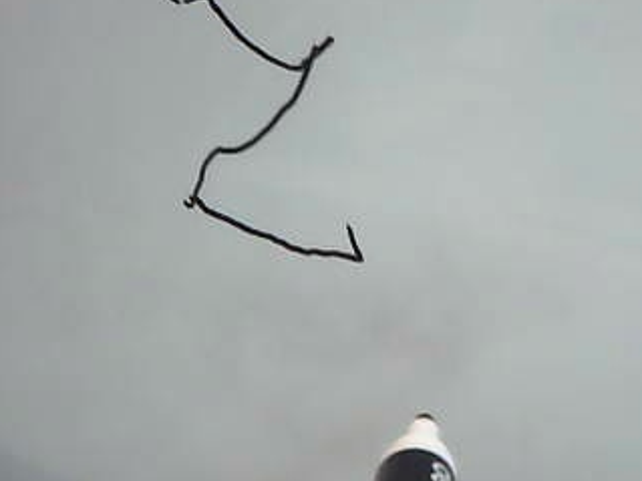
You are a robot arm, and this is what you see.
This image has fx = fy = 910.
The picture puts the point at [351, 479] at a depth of 14 in.
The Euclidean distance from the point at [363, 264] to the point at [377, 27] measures 3 in.
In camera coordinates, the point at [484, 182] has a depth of 12 in.
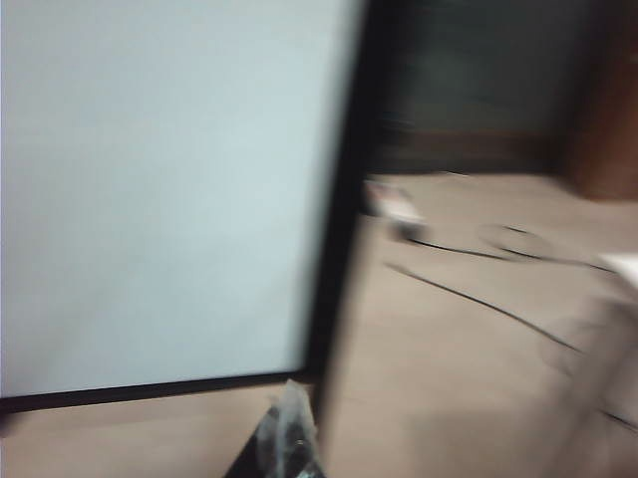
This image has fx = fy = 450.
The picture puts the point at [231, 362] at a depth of 15 in.
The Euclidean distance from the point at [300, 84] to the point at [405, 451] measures 41 in.
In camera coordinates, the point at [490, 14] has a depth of 90 in.
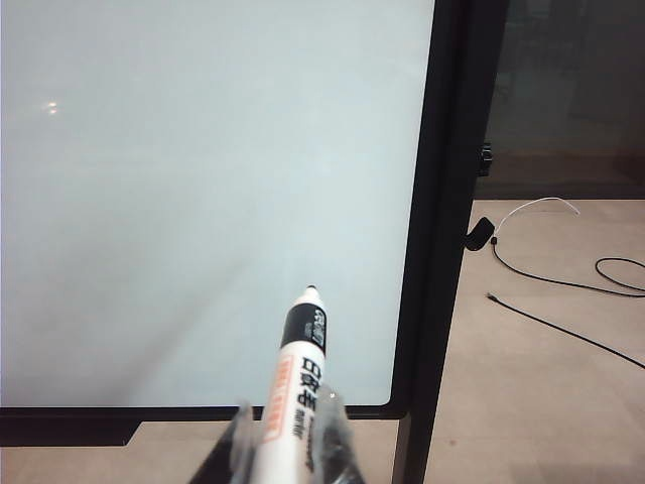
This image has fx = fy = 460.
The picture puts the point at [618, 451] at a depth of 45 in.
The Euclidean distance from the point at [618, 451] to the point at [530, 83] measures 69 in.
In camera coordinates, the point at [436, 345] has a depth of 14 in.
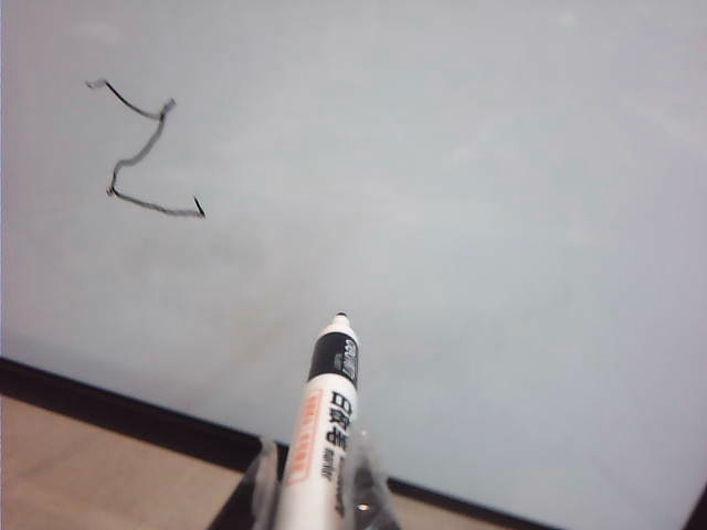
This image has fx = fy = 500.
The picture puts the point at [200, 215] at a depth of 13 in.
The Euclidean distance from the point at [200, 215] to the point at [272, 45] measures 5 in.
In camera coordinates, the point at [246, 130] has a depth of 12 in.
